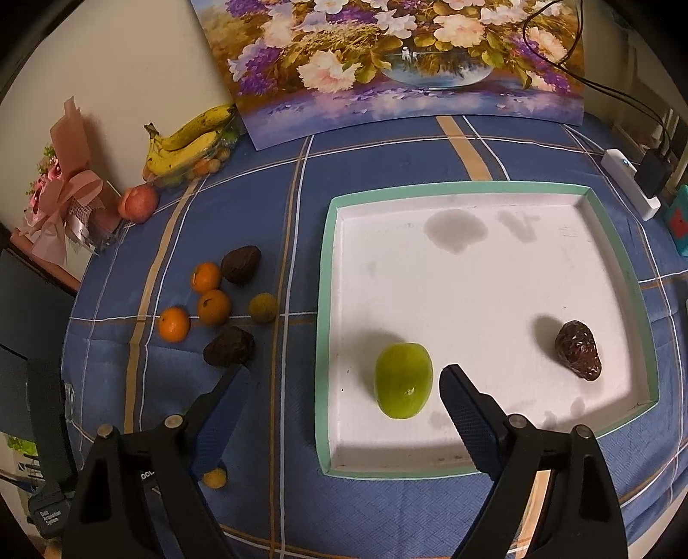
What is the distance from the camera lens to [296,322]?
0.23 m

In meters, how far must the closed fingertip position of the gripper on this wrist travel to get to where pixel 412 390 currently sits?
0.05

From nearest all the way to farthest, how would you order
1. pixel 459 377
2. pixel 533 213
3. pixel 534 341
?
pixel 459 377 < pixel 534 341 < pixel 533 213

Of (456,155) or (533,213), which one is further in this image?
(456,155)

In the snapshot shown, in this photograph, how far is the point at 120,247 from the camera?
1.339 feet

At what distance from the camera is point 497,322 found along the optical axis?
0.599 feet

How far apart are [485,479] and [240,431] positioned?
0.20 m

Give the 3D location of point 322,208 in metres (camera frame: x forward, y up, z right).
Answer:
(0.277, 0.095, -0.022)

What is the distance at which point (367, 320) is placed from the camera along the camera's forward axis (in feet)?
0.69

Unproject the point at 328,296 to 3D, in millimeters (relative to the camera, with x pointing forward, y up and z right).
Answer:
(207, 0, -11)

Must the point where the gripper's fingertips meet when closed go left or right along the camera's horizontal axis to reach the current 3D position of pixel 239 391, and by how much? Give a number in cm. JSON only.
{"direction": "left", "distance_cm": 4.3}

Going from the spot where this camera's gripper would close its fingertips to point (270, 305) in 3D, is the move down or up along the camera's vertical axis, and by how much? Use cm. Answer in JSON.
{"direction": "up", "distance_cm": 2.7}

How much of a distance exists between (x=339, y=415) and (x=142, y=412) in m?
0.25

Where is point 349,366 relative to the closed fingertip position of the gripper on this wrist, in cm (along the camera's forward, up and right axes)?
(7.1, -1.8, 0.4)

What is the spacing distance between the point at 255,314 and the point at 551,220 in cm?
30.9

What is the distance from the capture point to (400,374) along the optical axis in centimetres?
15.3

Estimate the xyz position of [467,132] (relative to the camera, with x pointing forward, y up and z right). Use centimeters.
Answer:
(28.1, 22.3, 17.0)

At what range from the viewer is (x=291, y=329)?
22.9 centimetres

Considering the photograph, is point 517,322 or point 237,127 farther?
point 237,127

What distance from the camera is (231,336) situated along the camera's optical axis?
0.684 ft

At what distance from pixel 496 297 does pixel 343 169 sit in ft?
0.74

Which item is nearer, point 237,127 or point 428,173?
point 428,173

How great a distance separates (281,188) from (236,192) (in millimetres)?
79

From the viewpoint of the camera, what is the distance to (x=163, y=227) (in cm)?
36.6

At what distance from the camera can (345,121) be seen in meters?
0.34

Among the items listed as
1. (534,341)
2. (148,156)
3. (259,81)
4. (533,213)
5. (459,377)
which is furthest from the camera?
(148,156)

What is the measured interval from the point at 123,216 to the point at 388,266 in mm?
574
